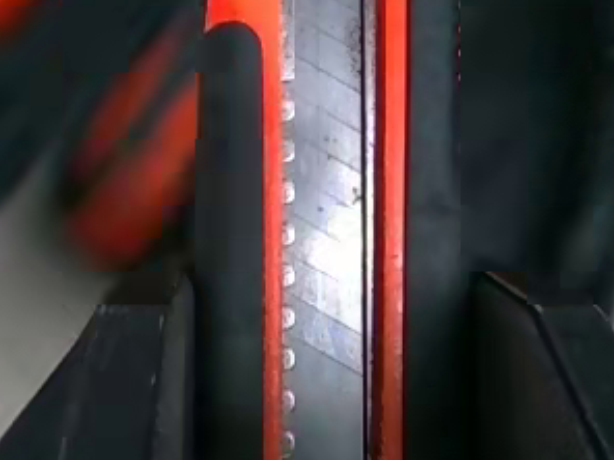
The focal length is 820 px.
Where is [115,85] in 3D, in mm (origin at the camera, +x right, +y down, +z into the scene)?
(-46, -35, 197)

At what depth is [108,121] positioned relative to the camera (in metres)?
0.195

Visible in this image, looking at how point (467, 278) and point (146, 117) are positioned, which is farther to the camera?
point (146, 117)

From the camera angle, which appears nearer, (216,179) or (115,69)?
(216,179)

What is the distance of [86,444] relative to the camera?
0.063 metres

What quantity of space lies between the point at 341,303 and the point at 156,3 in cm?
13.4

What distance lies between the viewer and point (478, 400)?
0.088m

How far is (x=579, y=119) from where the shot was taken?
0.210 m

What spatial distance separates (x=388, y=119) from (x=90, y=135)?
11.7 cm

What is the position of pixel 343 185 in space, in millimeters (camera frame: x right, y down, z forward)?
(4, -5, 96)

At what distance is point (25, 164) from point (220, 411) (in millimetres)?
126

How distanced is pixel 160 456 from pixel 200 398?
0.020 m

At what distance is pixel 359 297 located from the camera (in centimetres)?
9.4

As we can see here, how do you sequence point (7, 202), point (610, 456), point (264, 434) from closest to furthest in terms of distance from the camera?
point (610, 456), point (264, 434), point (7, 202)

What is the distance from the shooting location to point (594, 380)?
69 millimetres

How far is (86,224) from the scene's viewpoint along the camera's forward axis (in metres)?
0.193

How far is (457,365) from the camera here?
89 mm

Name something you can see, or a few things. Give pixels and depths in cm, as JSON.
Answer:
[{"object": "long utility knife", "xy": [328, 280], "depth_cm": 9.4}]
